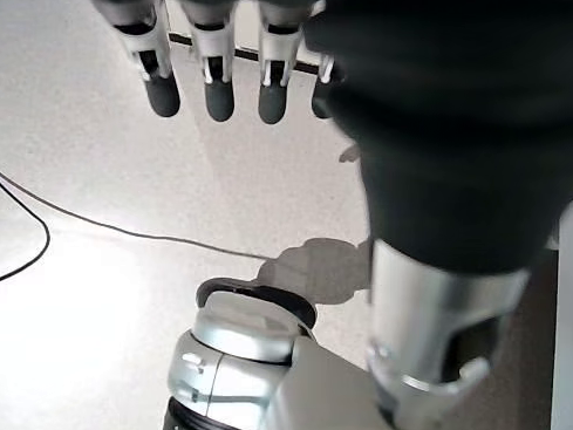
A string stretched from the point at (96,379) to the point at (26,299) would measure 0.164 metres.
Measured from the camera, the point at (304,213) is 0.628 metres away.
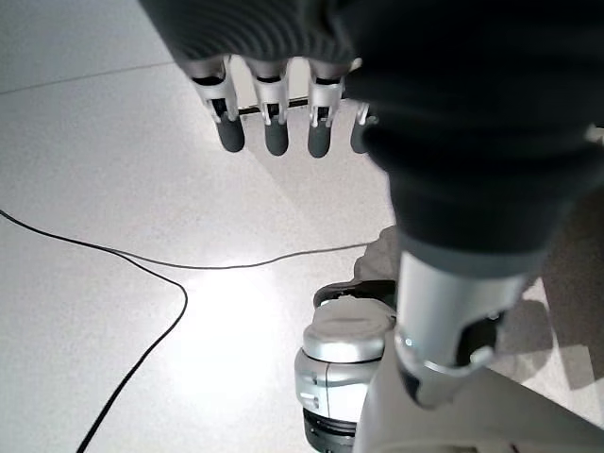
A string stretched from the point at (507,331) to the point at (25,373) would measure 0.967 metres.
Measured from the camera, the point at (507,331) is 0.546 metres away.
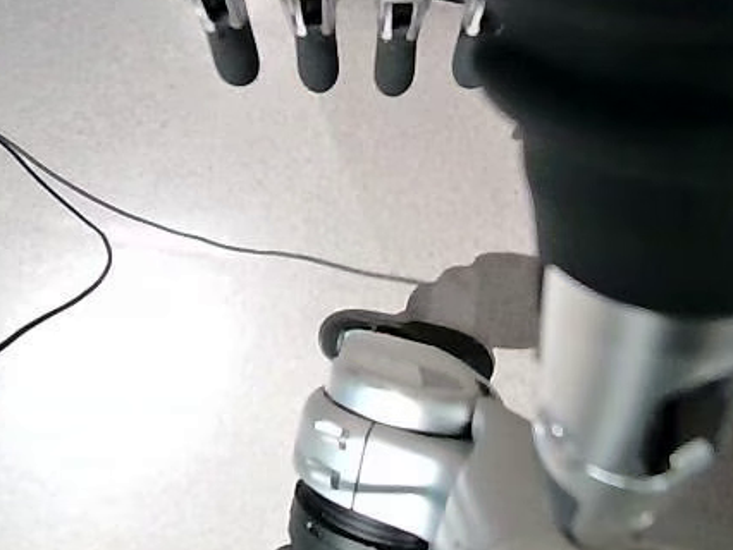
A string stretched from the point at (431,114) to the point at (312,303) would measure 0.268 metres.
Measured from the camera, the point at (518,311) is 0.605 metres away.
